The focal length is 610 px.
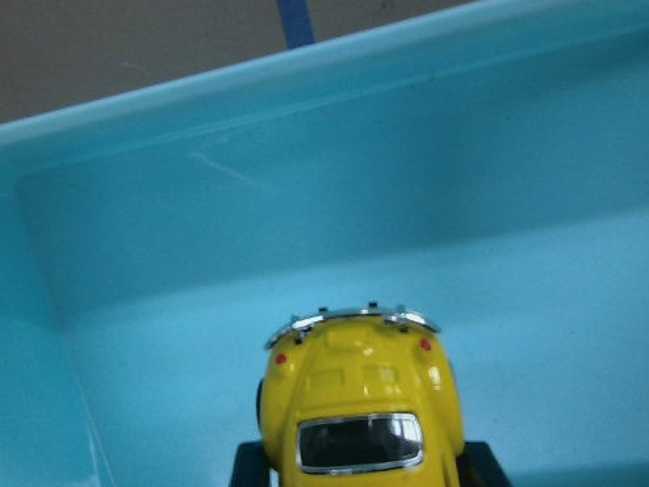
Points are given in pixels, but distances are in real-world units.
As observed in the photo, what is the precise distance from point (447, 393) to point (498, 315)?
10.0 centimetres

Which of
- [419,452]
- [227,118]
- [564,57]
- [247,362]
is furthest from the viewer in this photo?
[247,362]

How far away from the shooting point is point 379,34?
124 millimetres

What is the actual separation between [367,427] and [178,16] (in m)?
0.17

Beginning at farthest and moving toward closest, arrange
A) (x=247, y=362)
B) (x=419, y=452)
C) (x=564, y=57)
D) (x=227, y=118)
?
1. (x=247, y=362)
2. (x=227, y=118)
3. (x=564, y=57)
4. (x=419, y=452)

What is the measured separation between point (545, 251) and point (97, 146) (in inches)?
6.67

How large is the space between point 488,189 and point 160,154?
0.396 ft

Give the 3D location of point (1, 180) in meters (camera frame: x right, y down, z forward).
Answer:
(-0.127, -0.025, 0.239)

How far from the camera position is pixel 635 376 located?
8.91 inches

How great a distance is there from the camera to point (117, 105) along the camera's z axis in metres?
0.14

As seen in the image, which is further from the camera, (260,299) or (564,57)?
(260,299)

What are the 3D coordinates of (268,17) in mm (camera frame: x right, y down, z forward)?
(-20, -79, 216)

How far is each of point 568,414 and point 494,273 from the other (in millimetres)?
64

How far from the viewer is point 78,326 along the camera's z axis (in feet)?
0.84

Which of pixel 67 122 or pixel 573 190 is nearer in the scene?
pixel 67 122

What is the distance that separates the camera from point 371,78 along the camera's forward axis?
20.3 centimetres

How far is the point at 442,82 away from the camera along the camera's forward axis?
0.21 metres

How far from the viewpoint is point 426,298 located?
230 mm

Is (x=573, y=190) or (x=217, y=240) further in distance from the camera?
(x=217, y=240)

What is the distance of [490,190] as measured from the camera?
0.706 feet

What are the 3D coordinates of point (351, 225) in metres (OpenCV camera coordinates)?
(0.010, -0.007, 0.225)

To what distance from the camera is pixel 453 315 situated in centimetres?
23.0
